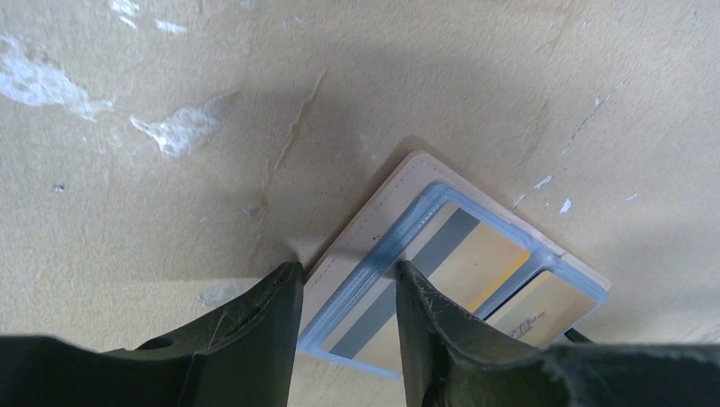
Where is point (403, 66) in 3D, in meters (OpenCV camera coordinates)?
(0.014, -0.043, 0.120)

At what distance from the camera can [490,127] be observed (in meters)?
0.14

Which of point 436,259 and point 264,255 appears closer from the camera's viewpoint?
point 264,255

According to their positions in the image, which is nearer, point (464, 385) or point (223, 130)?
point (464, 385)

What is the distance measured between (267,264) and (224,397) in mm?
84

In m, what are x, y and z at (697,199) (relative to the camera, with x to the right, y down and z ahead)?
(0.172, -0.002, 0.190)

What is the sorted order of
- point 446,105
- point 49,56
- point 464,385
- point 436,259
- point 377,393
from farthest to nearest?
point 377,393
point 436,259
point 446,105
point 49,56
point 464,385

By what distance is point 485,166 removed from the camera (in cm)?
14.7

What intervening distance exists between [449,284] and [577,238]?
0.07 m

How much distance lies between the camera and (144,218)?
126mm

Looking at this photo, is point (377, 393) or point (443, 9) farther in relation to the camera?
point (377, 393)

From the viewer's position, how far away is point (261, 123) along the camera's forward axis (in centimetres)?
11.9

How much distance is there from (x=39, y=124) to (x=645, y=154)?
0.721ft

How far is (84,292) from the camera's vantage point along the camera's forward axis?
13.5 cm

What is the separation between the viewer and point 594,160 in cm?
15.9

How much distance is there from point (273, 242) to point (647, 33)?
154mm

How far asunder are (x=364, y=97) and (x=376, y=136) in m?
0.01

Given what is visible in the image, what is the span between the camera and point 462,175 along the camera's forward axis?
14.7 cm

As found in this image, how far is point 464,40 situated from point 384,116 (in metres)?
0.03

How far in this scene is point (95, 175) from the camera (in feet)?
0.38

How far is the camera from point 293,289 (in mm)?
123

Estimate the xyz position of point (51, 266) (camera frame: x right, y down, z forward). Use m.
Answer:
(-0.101, 0.021, 0.127)

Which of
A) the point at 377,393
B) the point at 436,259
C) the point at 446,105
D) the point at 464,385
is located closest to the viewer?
the point at 464,385
